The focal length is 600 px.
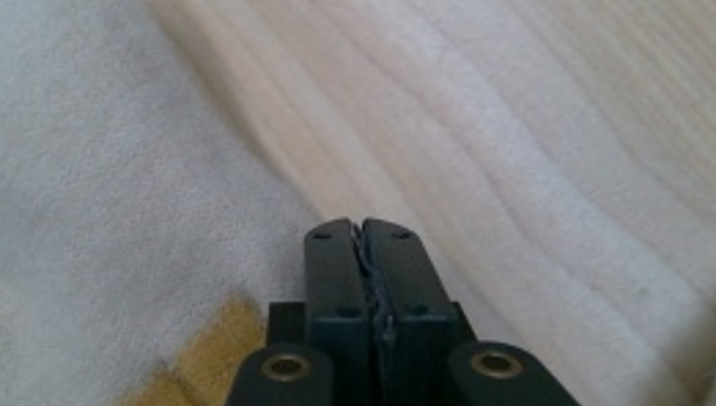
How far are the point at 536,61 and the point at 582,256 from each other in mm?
42

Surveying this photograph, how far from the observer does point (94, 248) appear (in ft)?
0.296

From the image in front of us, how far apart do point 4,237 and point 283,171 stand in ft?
0.181

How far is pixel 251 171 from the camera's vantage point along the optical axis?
10.4 centimetres

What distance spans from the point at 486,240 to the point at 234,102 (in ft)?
0.200

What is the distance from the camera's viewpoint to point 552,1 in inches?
5.32

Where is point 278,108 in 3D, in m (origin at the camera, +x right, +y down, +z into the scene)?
(-0.017, -0.020, 0.129)

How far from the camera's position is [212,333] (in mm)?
91

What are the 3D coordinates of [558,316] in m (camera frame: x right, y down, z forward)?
(0.038, 0.022, 0.118)

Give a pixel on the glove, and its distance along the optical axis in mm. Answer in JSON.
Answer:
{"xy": [1, 174], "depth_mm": 90}

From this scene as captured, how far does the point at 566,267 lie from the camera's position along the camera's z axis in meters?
0.120

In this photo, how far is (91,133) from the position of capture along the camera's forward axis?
0.336 ft

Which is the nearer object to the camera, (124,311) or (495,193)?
(124,311)

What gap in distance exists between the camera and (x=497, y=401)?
0.064 m

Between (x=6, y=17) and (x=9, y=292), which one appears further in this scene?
(x=6, y=17)

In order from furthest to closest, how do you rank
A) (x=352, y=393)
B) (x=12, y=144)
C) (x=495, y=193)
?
(x=495, y=193) > (x=12, y=144) > (x=352, y=393)

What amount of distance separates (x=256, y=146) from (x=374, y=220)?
1.21 inches

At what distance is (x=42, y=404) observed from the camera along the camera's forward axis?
0.088m
